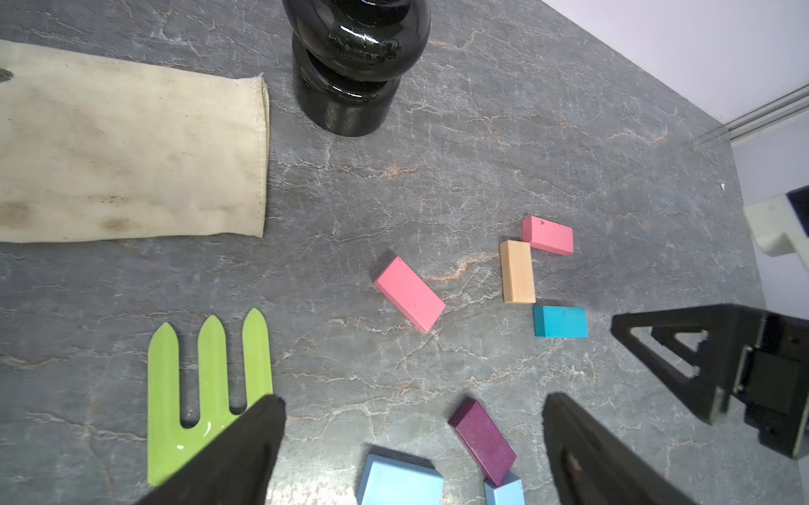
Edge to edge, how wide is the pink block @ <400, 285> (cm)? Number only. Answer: 3.1
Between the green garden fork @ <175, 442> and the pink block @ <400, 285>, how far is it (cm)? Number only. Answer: 17.4
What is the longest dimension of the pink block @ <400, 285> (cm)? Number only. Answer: 6.0
